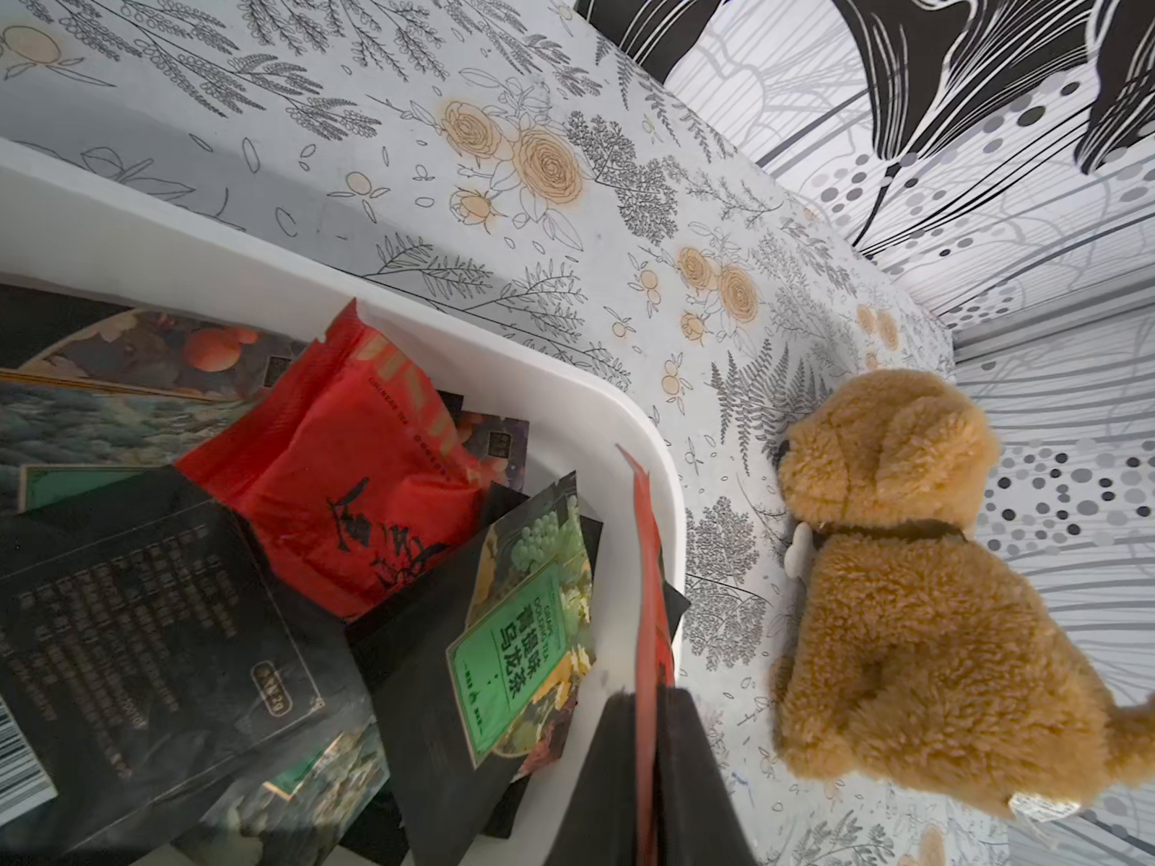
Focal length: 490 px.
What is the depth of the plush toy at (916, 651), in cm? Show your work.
True size ≈ 15.6 cm
Edge pixels: (783, 758), (1015, 573)
Size in the image = sqrt((1015 - 783)^2 + (758 - 573)^2) = 297 px
Depth = focal length * true size / size in the image = 490 * 15.6 / 297 = 25.7 cm
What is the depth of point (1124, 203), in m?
0.412
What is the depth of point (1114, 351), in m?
0.506
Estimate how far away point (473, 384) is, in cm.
17.0
